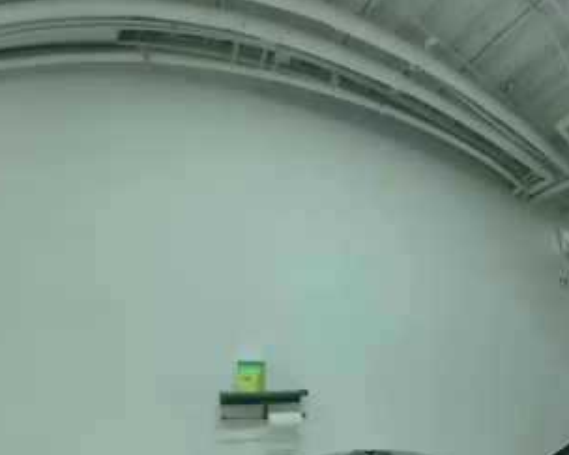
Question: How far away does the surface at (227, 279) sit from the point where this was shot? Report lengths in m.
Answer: 1.103

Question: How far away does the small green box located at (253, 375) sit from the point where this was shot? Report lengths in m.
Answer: 0.866

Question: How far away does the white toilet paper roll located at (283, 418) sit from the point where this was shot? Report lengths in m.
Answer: 0.806

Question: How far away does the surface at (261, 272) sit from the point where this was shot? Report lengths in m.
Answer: 1.147

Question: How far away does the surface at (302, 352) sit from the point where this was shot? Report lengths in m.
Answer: 1.023

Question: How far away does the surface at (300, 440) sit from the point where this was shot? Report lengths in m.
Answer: 0.854

